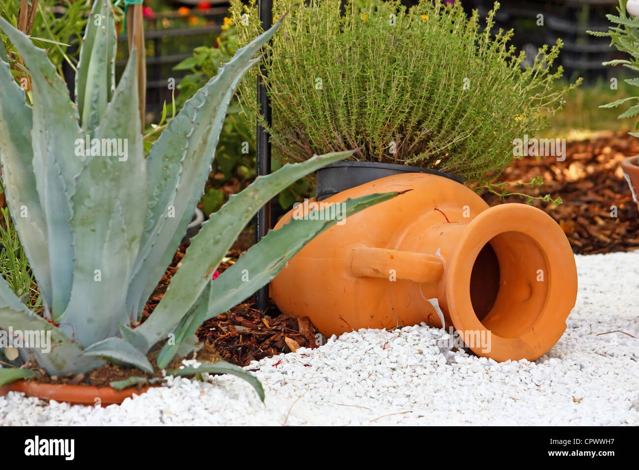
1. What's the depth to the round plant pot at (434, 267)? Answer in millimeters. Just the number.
1258
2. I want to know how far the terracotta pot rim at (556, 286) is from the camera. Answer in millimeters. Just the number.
1337
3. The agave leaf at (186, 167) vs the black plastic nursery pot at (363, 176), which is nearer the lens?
agave leaf
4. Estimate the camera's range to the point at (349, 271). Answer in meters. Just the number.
1.321
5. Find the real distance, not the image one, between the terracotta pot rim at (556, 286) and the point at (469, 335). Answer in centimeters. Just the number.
18.1
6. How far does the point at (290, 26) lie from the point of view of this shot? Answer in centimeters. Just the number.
142.8
